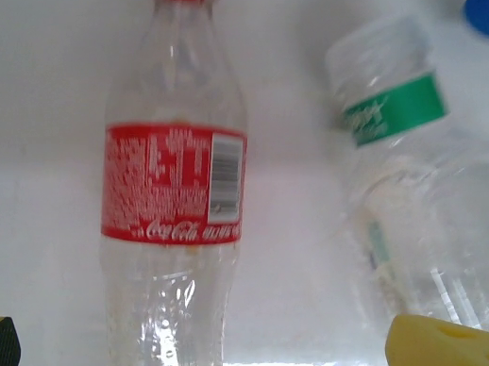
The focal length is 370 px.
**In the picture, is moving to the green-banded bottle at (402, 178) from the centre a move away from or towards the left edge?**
away from

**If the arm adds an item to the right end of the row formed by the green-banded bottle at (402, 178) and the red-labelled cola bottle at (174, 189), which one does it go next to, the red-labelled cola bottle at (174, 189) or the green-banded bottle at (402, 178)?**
the green-banded bottle

